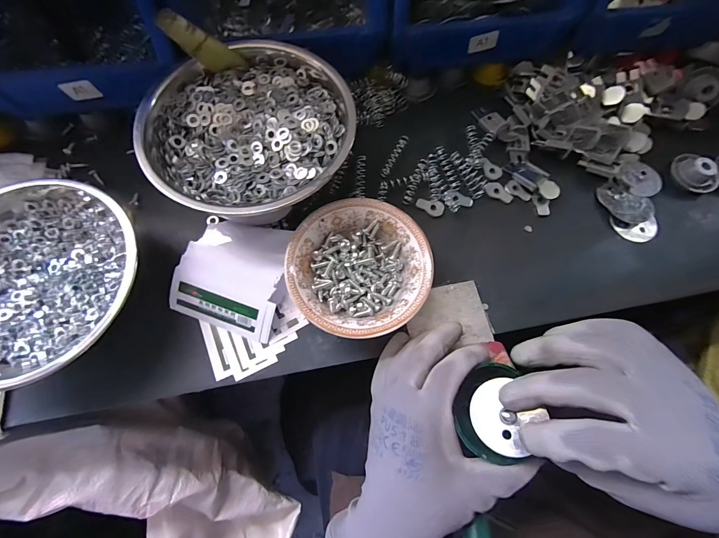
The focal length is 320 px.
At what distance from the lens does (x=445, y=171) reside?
13.62 inches

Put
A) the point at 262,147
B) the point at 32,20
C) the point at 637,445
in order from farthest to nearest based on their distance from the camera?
the point at 32,20, the point at 262,147, the point at 637,445

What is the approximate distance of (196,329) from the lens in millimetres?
296

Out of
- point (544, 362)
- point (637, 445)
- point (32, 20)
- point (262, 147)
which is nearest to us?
point (637, 445)

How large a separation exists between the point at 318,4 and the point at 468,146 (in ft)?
0.869

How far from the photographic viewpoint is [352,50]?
1.174ft

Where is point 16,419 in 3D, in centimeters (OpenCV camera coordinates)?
(-29.0, 12.8, 27.2)

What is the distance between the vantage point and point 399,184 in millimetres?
338

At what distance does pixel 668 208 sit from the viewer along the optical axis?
1.106ft

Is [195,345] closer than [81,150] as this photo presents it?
Yes

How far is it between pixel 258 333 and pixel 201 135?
7.51 inches

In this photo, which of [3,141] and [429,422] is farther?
[3,141]

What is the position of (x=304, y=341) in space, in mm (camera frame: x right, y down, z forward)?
(-51, 67, 295)

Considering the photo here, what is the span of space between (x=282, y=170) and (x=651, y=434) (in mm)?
298

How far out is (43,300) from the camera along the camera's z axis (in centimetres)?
27.0

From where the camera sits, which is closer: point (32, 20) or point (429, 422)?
point (429, 422)

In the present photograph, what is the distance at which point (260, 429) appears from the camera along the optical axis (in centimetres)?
75.7

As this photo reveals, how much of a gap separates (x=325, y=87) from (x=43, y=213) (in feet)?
0.924

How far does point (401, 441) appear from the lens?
0.714 ft

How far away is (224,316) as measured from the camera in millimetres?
290

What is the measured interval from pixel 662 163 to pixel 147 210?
55.2 cm

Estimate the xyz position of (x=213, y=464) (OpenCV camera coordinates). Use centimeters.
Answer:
(-19.0, 25.5, 41.8)

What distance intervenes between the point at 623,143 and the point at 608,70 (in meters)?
0.096
